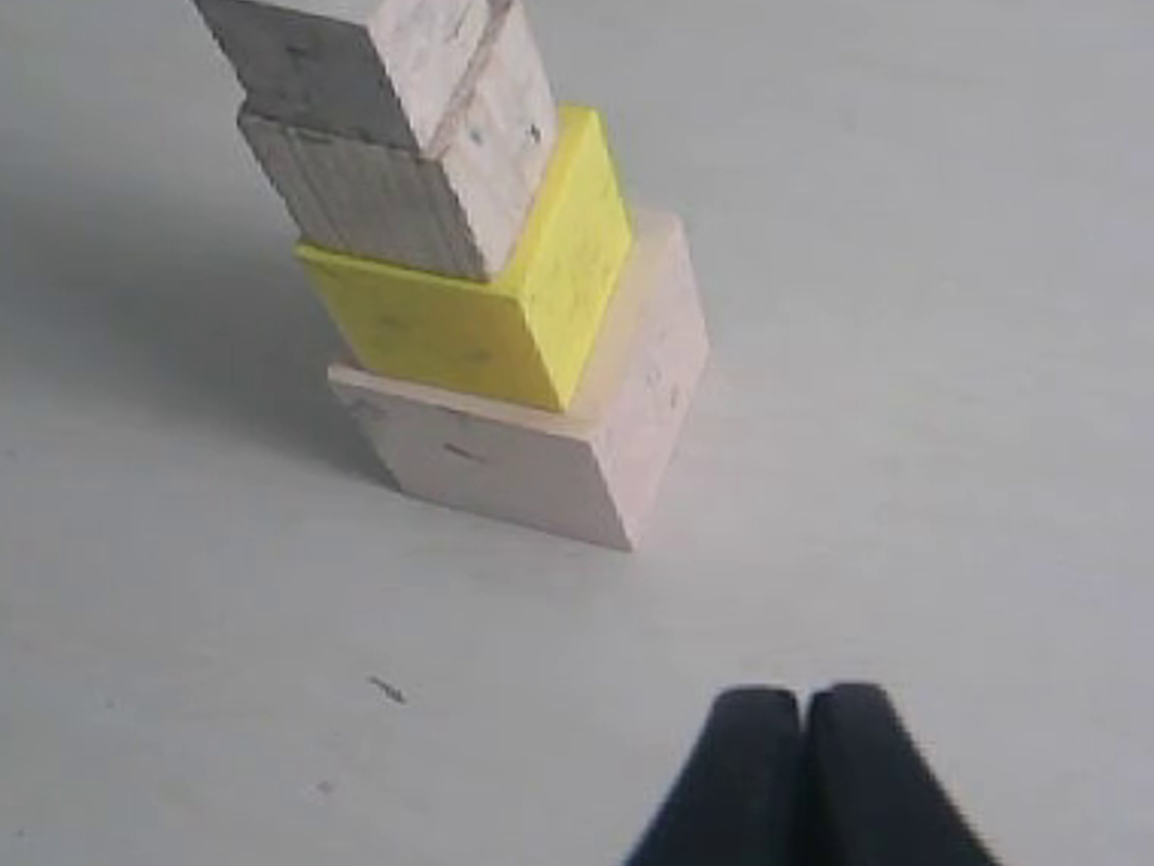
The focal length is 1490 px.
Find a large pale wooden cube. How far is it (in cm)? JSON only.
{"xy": [532, 445], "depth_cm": 42.0}
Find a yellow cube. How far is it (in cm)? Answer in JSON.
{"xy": [469, 302], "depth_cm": 36.6}
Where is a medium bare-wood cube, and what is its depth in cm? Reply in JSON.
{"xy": [393, 174], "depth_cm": 32.7}
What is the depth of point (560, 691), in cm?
45.4
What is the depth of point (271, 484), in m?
0.499
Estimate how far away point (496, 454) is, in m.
0.435
